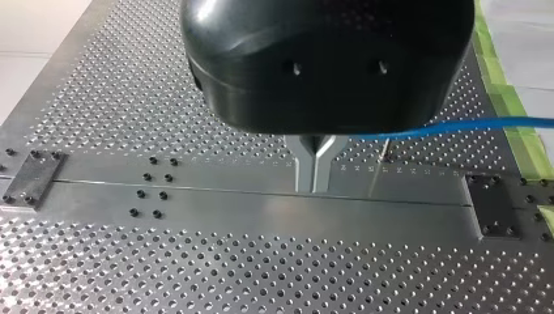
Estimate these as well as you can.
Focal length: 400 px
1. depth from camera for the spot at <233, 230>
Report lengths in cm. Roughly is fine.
Roughly 51cm.
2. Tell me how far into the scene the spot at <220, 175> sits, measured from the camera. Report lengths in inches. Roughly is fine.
Roughly 22in.
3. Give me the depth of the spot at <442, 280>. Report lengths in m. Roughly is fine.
Roughly 0.47m.
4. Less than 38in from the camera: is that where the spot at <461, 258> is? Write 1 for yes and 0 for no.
1
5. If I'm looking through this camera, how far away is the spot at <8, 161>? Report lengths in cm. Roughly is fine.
Roughly 57cm.
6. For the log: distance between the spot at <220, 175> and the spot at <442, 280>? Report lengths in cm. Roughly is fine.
Roughly 32cm.
